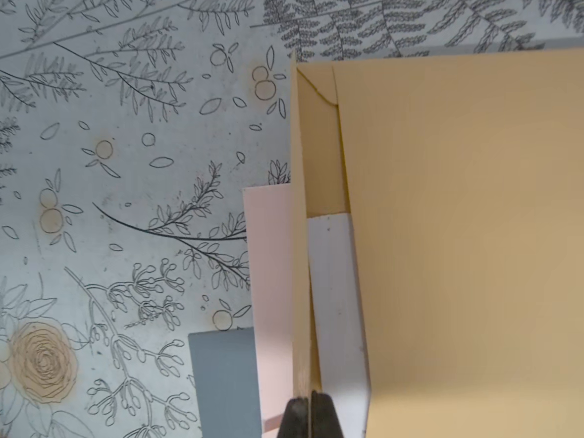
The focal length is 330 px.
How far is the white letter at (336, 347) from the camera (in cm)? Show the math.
Actual size ≈ 1.8 cm
Edges: (318, 350), (365, 344)
Size in pixels = √((365 - 318)² + (350 - 344)²) = 47 px
Distance = focal length × actual size / size in pixels = 330 × 1.8 / 47 = 12.6 cm
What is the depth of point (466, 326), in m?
0.12
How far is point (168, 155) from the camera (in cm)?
14.7
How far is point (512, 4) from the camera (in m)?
0.12
